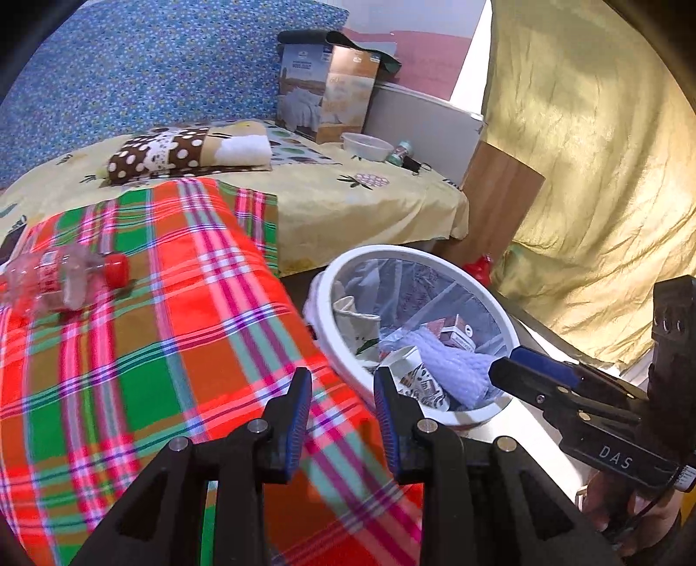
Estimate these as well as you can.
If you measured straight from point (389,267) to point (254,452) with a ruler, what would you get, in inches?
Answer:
12.3 in
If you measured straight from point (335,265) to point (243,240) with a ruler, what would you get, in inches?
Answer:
4.2 in
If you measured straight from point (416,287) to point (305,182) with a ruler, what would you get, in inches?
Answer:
17.4 in
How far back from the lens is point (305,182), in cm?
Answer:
63.8 cm
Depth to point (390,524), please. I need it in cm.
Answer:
11.9 cm
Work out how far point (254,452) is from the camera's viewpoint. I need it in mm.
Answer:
67 mm
